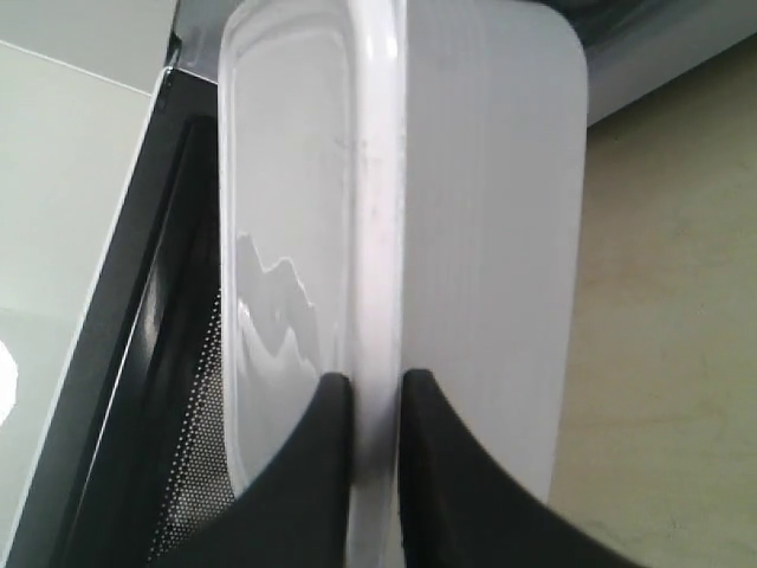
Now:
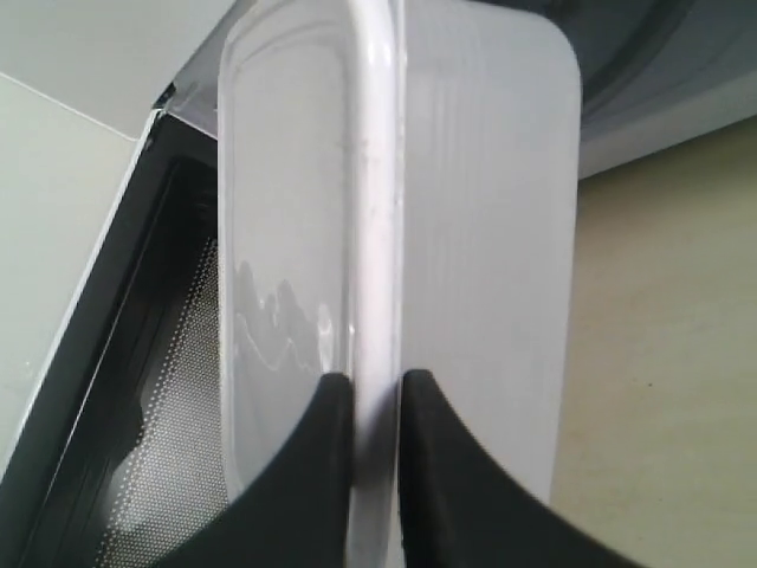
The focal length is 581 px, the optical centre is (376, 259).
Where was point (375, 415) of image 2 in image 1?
moved
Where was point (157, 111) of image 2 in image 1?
[166, 69]
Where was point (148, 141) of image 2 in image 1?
[159, 102]
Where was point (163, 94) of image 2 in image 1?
[169, 47]
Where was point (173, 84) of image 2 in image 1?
[175, 34]
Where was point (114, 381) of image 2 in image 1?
[148, 358]
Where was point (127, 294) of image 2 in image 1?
[152, 265]
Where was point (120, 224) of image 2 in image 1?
[137, 193]
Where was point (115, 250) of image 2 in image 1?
[135, 221]
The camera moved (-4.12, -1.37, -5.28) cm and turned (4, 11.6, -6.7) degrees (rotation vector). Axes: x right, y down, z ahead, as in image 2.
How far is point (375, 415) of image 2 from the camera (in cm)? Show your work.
In image 1: it moved, so can't triangulate
Depth by eye: about 9.9 cm
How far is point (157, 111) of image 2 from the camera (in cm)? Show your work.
In image 1: (166, 69)
Lens distortion: small
With the camera's turn undone = (166, 69) rotated by (-4, -11.6, 6.7) degrees = (52, 65)
Shift in x = 52 - 157 = -105 px
Pixels from centre = 52 - 376 = -324 px
Depth = (focal length * move right - pixels from centre * move ahead) / shift = (581 * (-4.12) - (-324) * (-5.28)) / (-105) = (-2393.72 - 1710.72) / (-105) = -4104.44 / (-105) = 39.1 cm
